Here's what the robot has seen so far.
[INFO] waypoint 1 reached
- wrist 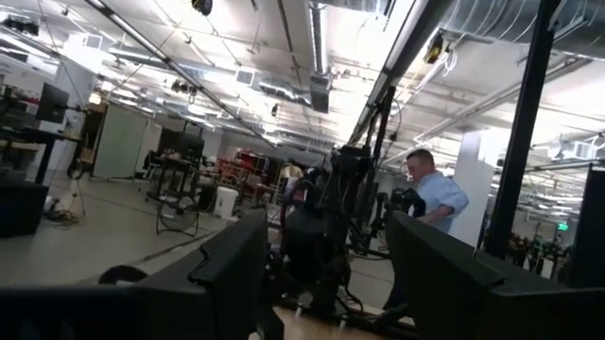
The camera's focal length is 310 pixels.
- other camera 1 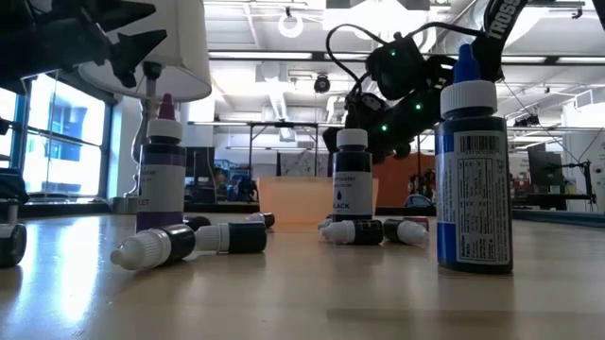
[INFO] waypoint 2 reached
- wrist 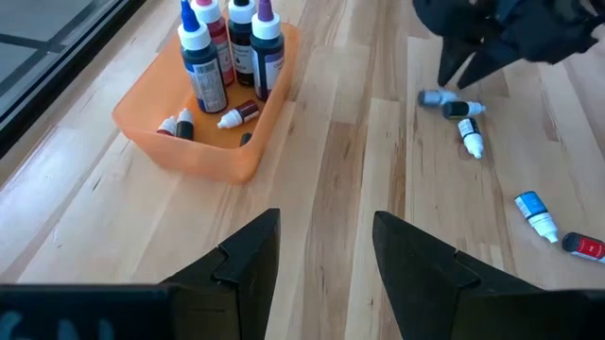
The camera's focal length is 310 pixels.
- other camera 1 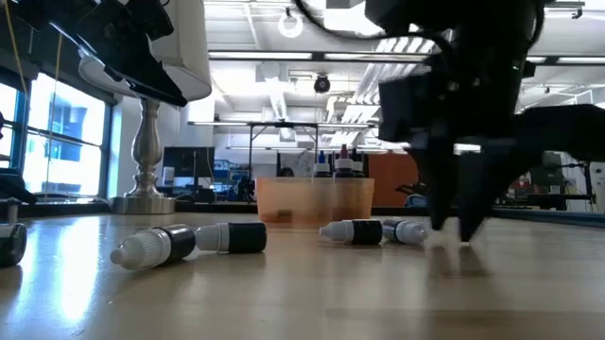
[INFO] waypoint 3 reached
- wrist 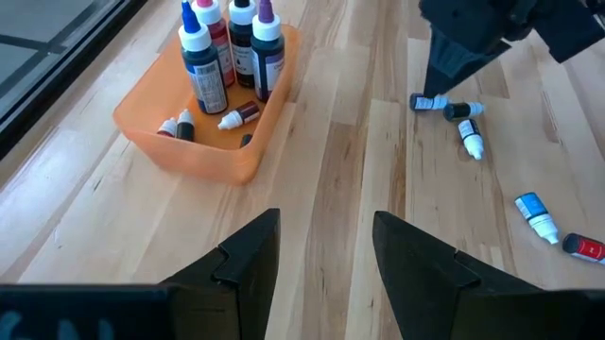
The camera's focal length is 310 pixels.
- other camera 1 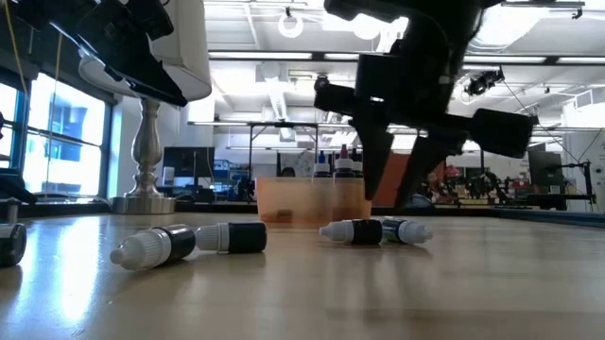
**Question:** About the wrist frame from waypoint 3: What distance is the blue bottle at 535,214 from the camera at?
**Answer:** 28 cm.

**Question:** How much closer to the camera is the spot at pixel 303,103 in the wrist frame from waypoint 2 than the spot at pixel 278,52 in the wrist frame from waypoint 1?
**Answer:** 370 cm.

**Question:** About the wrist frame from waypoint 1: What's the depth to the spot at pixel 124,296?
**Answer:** 3 cm.

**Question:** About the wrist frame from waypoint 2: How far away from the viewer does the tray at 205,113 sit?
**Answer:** 35 cm.

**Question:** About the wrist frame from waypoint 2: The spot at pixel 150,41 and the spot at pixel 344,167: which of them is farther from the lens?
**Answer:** The spot at pixel 150,41.

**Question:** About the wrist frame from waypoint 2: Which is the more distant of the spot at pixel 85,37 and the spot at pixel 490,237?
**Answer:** The spot at pixel 85,37.

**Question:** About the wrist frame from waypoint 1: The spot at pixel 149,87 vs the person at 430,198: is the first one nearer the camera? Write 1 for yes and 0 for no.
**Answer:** 0

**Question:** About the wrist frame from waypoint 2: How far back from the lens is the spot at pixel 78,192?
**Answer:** 29 cm.

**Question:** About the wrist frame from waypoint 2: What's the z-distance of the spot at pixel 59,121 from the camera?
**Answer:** 34 cm.

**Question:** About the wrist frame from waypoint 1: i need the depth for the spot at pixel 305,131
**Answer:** 549 cm.

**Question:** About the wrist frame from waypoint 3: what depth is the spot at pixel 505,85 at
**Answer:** 41 cm.

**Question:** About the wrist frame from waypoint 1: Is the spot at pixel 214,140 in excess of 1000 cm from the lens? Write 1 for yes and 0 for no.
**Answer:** 0

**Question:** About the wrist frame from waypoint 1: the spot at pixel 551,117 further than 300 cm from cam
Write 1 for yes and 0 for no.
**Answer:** 1

